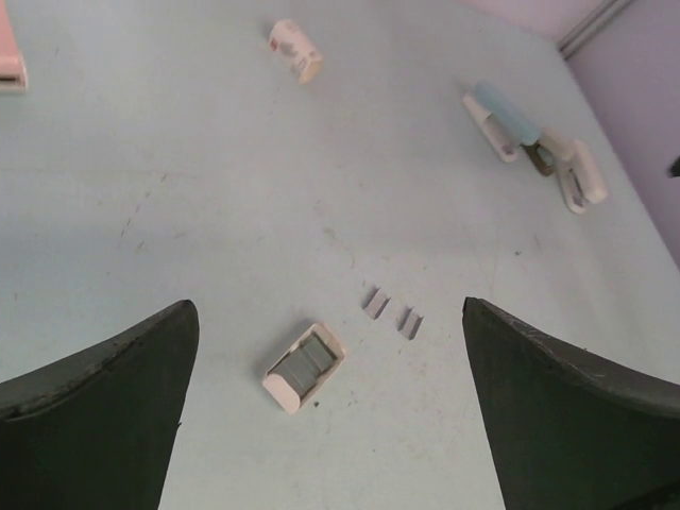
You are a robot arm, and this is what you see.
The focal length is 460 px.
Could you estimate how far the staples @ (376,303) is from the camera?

38 cm

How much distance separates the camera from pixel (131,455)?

10 cm

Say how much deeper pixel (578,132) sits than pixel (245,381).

44 cm

